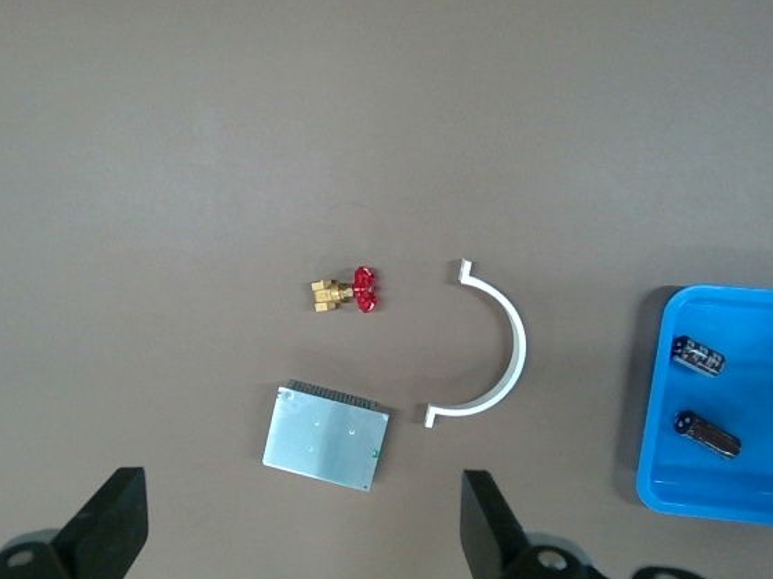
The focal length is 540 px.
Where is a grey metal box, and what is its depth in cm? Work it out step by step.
Pixel: (327, 432)
Opposite edges: (272, 420), (381, 449)
Span in pixels = sqrt((381 - 272)^2 + (449 - 420)^2) = 113 px
Actual span: about 13.1 cm
Distance = focal length * actual span / span in pixels = 540 * 13.1 / 113 = 62.6 cm
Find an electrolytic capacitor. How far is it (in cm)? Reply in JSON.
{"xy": [686, 352], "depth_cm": 58.1}
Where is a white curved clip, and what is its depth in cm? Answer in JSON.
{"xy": [503, 388], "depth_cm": 60.8}
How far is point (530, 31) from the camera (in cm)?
57.8
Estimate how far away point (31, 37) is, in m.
0.620
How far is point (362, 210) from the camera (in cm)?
61.7
